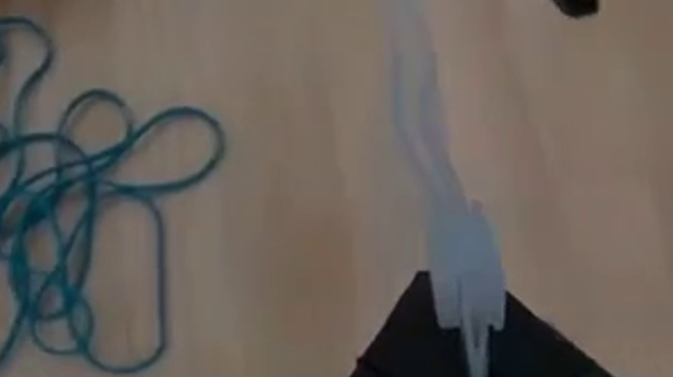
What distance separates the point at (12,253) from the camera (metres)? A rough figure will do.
0.29 metres
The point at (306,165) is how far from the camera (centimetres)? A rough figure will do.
30 centimetres
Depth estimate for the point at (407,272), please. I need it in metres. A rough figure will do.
0.29 metres
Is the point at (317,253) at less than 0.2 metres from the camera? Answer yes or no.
no
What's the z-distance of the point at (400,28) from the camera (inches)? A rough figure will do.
13 inches
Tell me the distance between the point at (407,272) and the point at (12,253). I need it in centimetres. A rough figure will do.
15 centimetres
